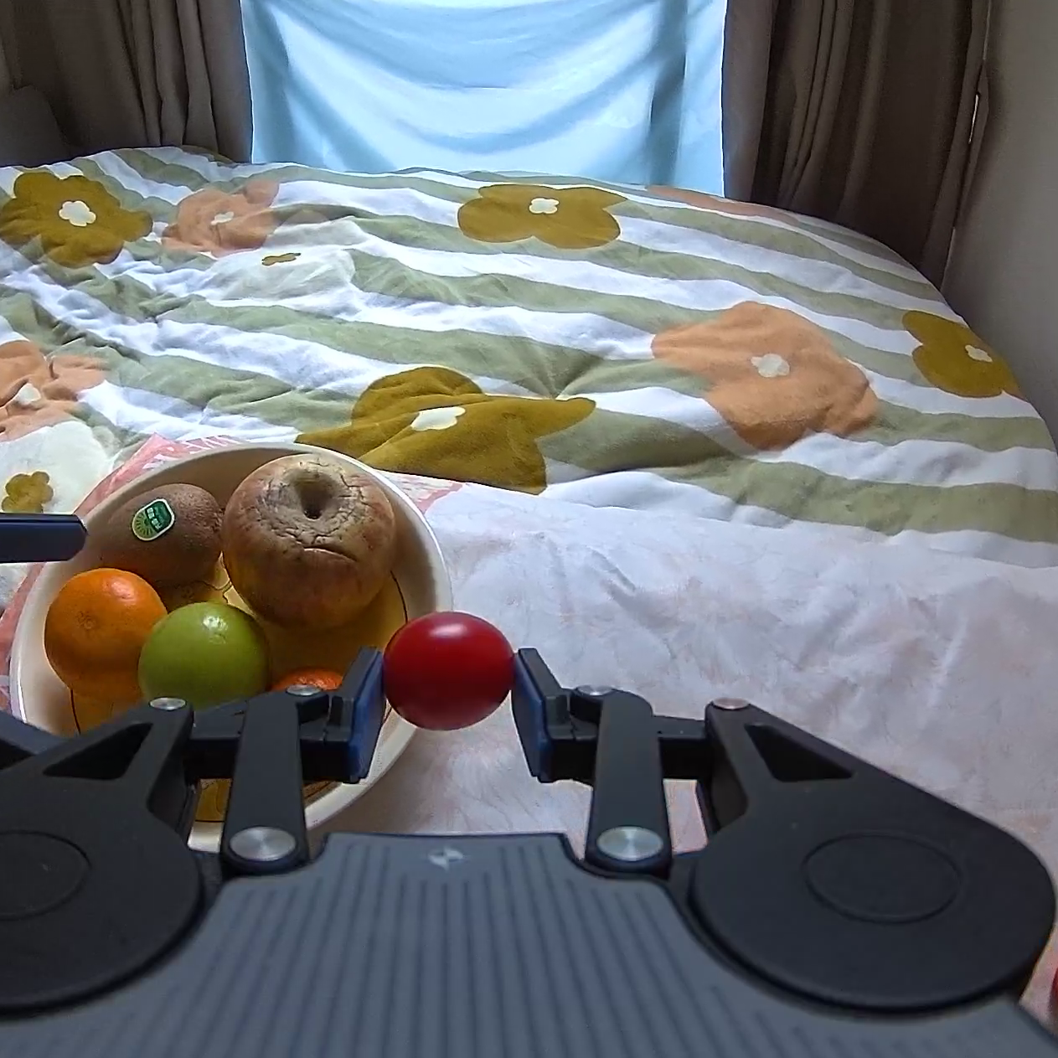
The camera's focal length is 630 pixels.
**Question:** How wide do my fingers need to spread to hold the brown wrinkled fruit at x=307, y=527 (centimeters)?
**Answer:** 6.9

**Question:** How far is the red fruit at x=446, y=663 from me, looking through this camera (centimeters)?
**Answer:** 13.3

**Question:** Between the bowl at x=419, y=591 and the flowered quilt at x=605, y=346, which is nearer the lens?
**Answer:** bowl

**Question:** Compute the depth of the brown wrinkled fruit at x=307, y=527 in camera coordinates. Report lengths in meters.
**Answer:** 0.230

